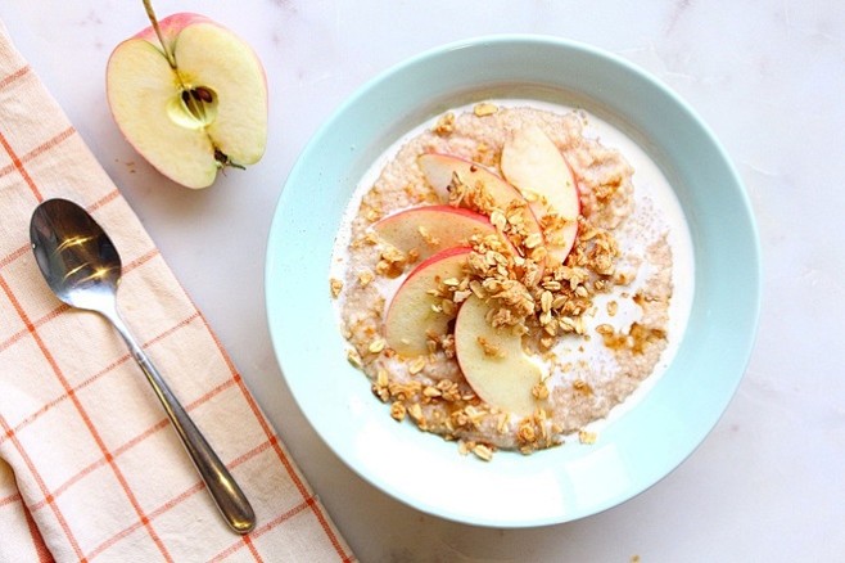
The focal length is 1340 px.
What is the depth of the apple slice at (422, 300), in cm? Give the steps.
Edge pixels: (450, 248), (405, 356)
Actual size ~ 5.3 cm
Size in the image = sqrt((450 - 405)**2 + (356 - 248)**2) = 117 px
Distance = focal length * actual size / size in the image = 1340 * 5.3 / 117 = 60.7 cm
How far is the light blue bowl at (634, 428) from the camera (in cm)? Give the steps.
Edge pixels: (265, 283), (759, 283)
Actual size ~ 22.4 cm
Size in the image = 759 - 265 = 494 px
Distance = focal length * actual size / size in the image = 1340 * 22.4 / 494 = 60.8 cm
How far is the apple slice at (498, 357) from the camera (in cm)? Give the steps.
Edge pixels: (460, 307), (533, 413)
Actual size ~ 5.8 cm
Size in the image = sqrt((533 - 460)**2 + (413 - 307)**2) = 129 px
Distance = focal length * actual size / size in the image = 1340 * 5.8 / 129 = 60.2 cm
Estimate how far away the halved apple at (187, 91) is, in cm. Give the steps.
Edge pixels: (188, 14), (189, 188)
Actual size ~ 7.9 cm
Size in the image = sqrt((189 - 188)**2 + (188 - 14)**2) = 174 px
Distance = focal length * actual size / size in the image = 1340 * 7.9 / 174 = 60.8 cm
